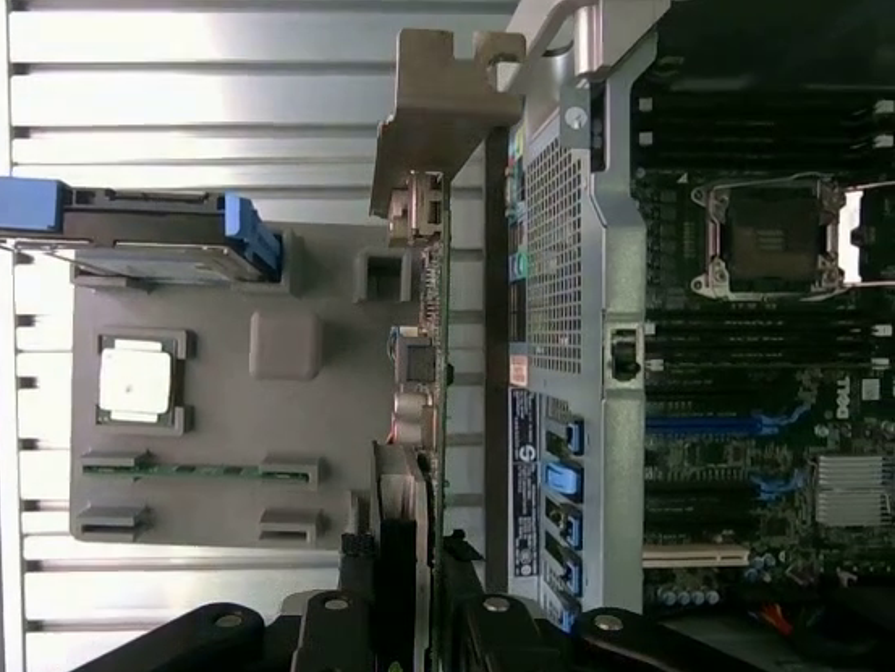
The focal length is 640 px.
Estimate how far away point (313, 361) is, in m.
0.268
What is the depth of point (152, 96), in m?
0.407
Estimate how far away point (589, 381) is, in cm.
26.1
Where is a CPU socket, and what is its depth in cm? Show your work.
Location: (771, 243)
Opposite edges: (706, 238), (837, 238)
Apparent size = 837 - 706 = 131 px
Actual size: about 8.2 cm
Distance from the camera = focal length * actual size / apparent size = 640 * 8.2 / 131 = 40.1 cm
